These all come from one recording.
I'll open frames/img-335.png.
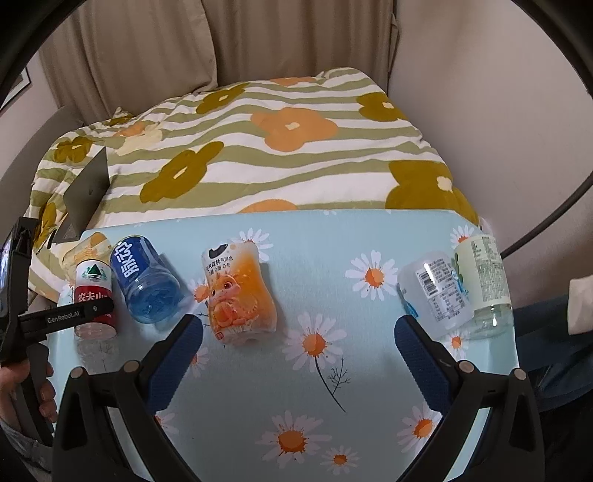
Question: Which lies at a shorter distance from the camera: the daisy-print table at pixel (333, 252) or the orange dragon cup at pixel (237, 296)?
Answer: The orange dragon cup

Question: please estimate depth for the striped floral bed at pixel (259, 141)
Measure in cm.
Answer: About 63.6 centimetres

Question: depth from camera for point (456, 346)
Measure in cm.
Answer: About 19.5 centimetres

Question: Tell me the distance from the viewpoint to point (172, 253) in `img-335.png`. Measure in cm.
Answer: About 26.6 centimetres

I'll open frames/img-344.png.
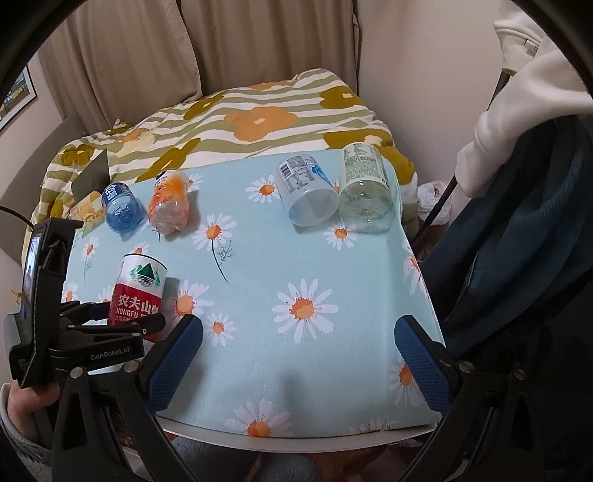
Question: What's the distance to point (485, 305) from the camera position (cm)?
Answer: About 16.8 centimetres

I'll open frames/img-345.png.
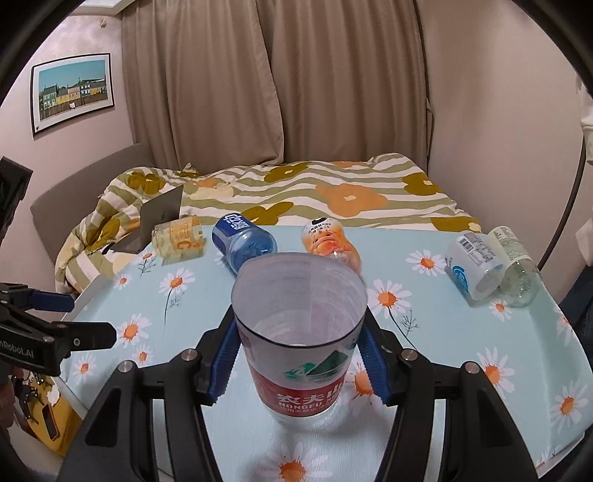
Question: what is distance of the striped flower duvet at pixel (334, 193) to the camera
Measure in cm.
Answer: About 91.7 centimetres

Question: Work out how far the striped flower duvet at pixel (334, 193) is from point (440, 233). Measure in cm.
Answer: About 62.1 centimetres

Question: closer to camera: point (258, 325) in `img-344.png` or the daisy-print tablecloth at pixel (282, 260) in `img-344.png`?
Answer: Point (258, 325) in `img-344.png`

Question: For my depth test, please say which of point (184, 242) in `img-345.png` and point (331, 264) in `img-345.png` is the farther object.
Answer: Point (184, 242) in `img-345.png`

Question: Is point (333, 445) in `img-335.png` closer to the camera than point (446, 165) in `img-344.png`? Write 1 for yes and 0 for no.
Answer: 1

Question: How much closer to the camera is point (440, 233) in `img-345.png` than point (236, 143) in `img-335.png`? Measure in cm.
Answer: 26.8 centimetres

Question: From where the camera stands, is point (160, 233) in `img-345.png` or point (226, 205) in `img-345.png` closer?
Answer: Point (160, 233) in `img-345.png`

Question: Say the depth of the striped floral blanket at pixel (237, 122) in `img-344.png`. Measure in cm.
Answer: About 78.0 centimetres

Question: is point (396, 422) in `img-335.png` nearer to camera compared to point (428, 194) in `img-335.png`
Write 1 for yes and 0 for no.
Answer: 1

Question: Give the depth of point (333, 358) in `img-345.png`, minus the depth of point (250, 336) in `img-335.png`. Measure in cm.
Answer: -9.1 centimetres

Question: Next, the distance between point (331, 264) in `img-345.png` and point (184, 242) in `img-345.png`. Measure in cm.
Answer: About 29.6 centimetres

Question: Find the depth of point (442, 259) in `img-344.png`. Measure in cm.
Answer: About 22.0 centimetres

